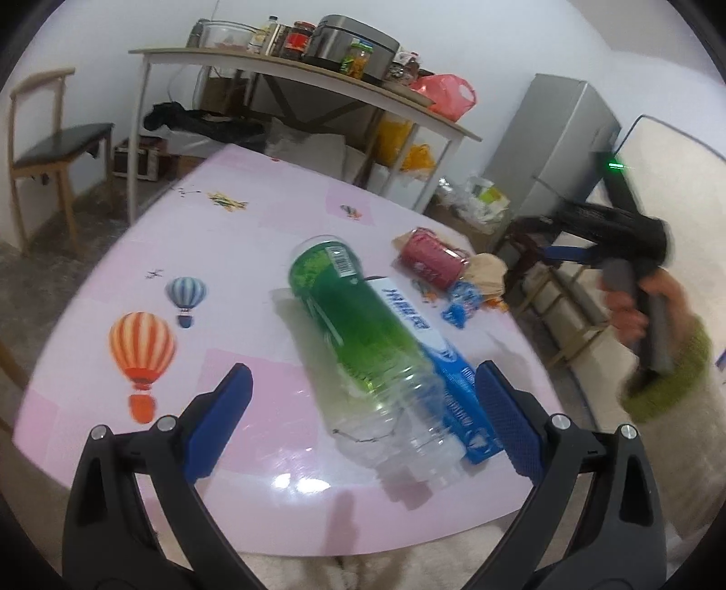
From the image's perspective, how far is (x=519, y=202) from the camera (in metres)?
1.635

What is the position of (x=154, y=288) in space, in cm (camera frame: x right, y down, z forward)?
(-19.3, -0.1, 20.5)

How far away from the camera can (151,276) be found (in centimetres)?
21.2

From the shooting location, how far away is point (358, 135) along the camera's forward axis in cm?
156.1

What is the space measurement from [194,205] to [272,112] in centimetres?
151.9

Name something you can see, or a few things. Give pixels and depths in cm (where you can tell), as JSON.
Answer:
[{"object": "flat blue box", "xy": [454, 390], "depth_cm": 20.8}, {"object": "shelf table", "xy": [319, 78], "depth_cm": 60.5}, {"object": "grey fridge", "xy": [558, 150], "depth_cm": 134.4}, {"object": "wooden chair", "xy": [50, 150]}, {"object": "red can", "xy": [431, 263], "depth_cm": 37.8}, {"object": "green label", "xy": [359, 336], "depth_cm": 19.7}]

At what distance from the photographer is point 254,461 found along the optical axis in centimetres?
14.7

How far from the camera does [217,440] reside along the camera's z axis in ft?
0.234

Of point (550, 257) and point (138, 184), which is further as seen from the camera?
point (138, 184)

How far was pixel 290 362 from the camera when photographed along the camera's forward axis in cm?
21.9

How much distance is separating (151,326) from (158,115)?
1.010 metres

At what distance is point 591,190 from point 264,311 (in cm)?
221.3

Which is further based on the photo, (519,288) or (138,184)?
(519,288)

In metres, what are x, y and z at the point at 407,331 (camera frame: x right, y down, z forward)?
(0.036, 0.035, 0.231)

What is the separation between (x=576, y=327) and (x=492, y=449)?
1667 millimetres

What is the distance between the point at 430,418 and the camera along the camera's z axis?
0.166 metres

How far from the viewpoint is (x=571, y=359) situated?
49.47 inches

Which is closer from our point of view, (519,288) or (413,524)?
(413,524)
